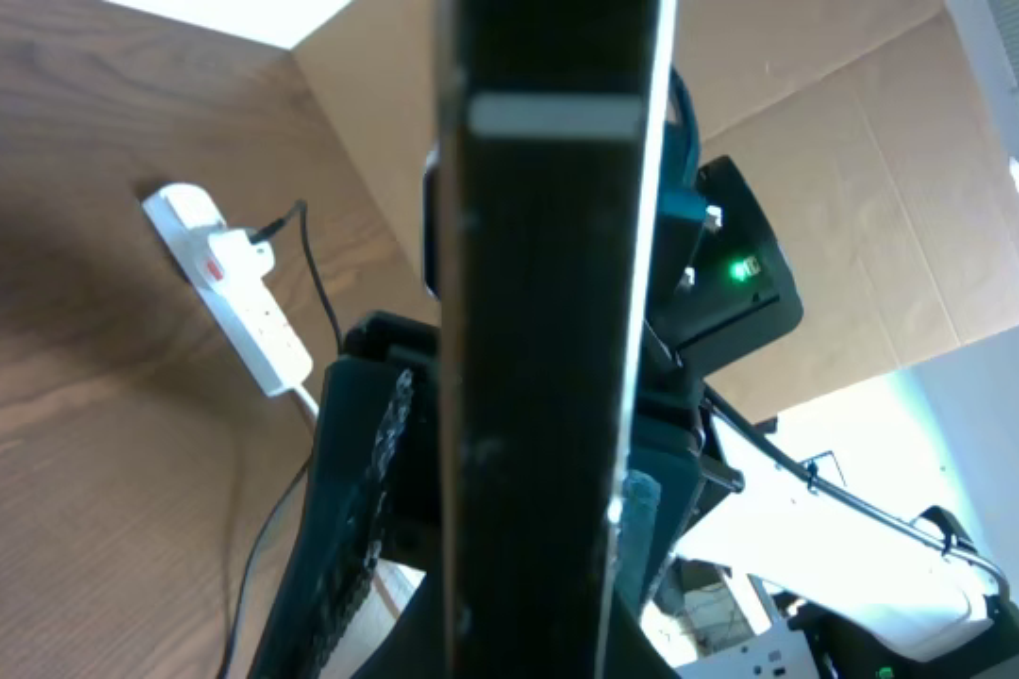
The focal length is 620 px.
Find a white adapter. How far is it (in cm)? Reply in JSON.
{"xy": [225, 263], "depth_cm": 51.8}
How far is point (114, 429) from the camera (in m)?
0.42
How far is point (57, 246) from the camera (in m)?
0.44
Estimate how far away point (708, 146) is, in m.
0.80
